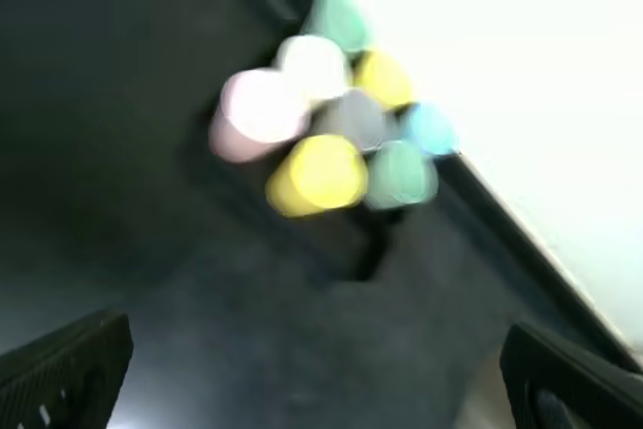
**Distance of the yellow cup located at (317,185) from the gripper fingertips?
[A] 103 cm
[B] 55 cm
[C] 15 cm
[D] 29 cm**
D

